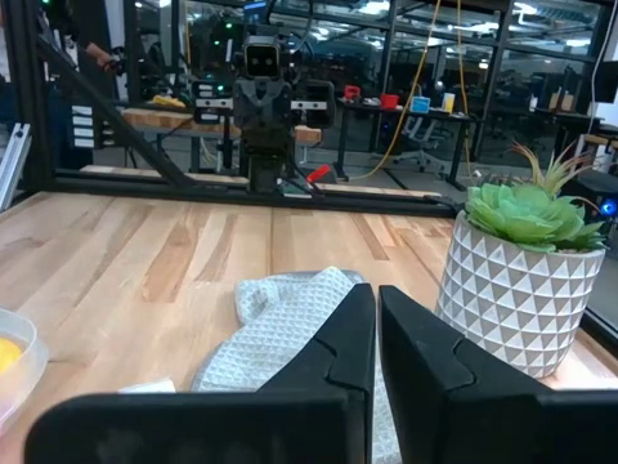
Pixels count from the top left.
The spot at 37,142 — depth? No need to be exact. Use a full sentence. The z-distance from the camera to the spot at 37,142 is 70 cm.
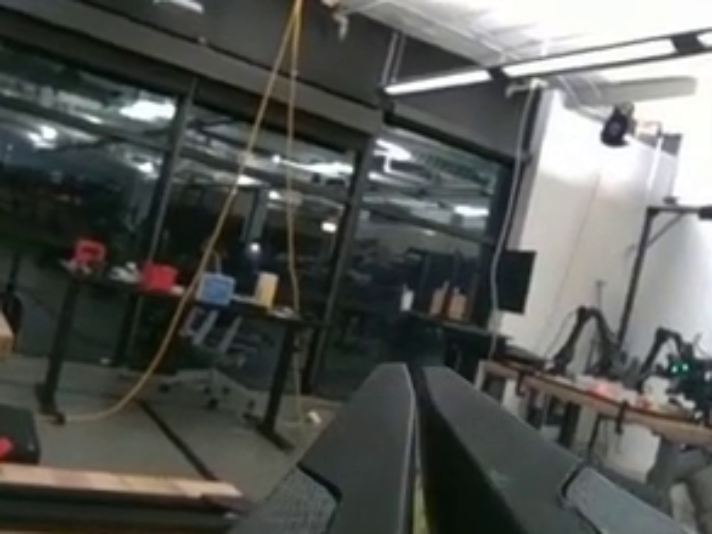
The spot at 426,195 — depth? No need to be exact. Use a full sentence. The z-distance from the camera to the spot at 426,195 is 504 cm.
